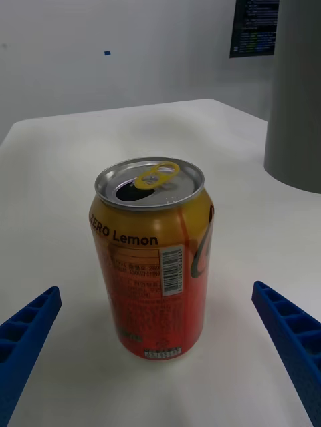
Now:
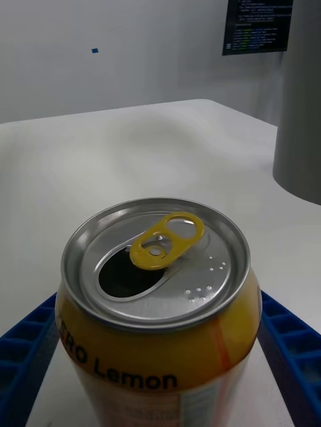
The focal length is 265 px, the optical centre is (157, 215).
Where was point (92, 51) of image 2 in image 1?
[105, 53]
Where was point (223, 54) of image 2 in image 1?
[230, 56]
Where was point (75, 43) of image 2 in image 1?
[89, 46]
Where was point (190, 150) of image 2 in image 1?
[192, 144]
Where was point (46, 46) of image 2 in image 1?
[61, 48]
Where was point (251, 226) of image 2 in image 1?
[239, 206]
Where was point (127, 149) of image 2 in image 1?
[135, 142]
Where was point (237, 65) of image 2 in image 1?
[243, 67]
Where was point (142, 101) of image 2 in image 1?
[151, 101]
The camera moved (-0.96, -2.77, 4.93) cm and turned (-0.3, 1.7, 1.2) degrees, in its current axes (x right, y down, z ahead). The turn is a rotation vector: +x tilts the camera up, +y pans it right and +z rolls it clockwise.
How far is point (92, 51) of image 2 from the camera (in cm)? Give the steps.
Match in image 1: (105, 53)
Lens distortion: too large to triangulate
Depth by eye ≈ 112.0 cm
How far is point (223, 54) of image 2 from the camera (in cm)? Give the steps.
Match in image 1: (230, 56)
Lens distortion: too large to triangulate
Depth by eye ≈ 122.4 cm
